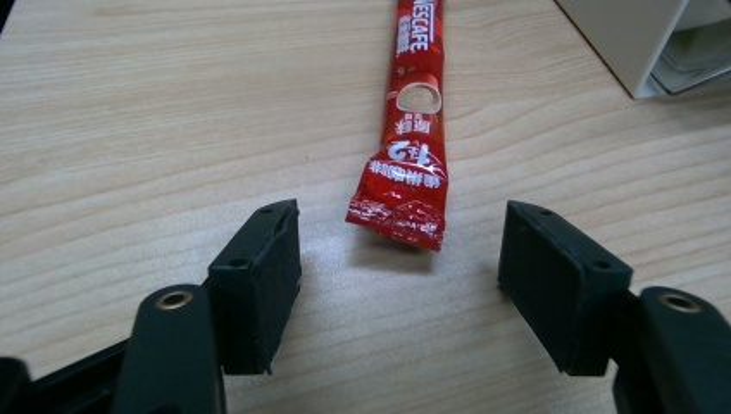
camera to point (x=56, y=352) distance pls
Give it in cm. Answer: 9.7 centimeters
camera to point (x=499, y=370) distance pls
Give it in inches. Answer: 3.8 inches
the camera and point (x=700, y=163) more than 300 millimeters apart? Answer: no
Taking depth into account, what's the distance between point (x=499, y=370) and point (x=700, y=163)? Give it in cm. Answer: 10.8 centimeters
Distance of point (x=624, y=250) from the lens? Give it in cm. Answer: 11.4 centimeters
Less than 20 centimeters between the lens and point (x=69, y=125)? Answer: yes
